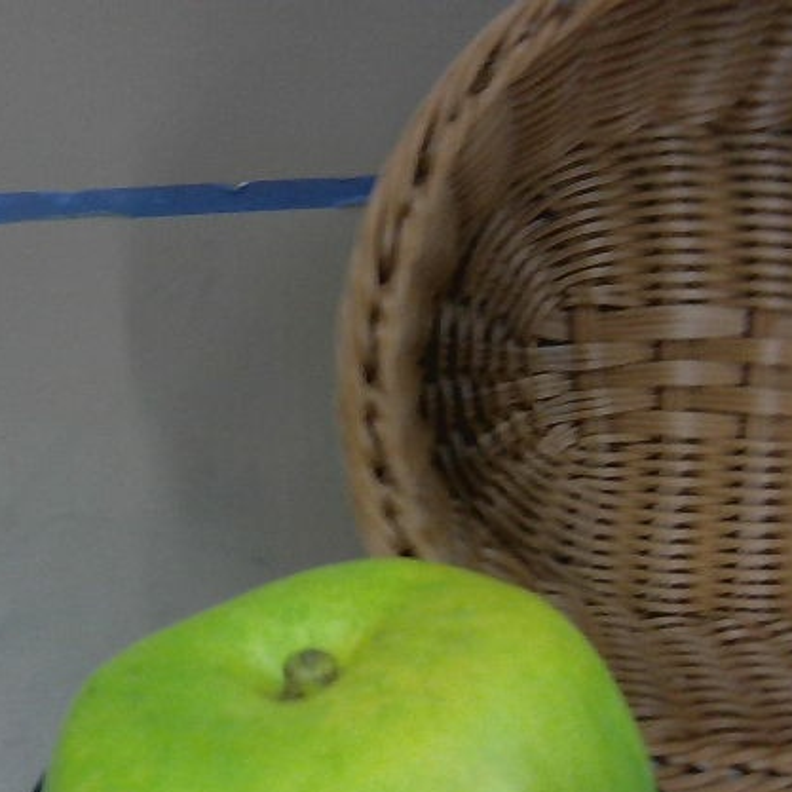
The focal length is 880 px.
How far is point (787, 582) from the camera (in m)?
0.31
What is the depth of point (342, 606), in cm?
14.9
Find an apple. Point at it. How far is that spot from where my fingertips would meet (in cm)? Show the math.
Where the fingertips would meet: at (332, 774), depth: about 16.0 cm
Apple: at (388, 732), depth: about 11.8 cm
Forward = object depth - fingertip depth = 11.8 - 16.0 = -4.2 cm
Right of the fingertips: about 0.4 cm
Down from the fingertips: about -2.1 cm
Total distance = sqrt(forward^2 + right^2 + down^2) = sqrt((-4.2)^2 + 0.4^2 + (-2.1)^2) = 4.7 cm
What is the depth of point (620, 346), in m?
0.30
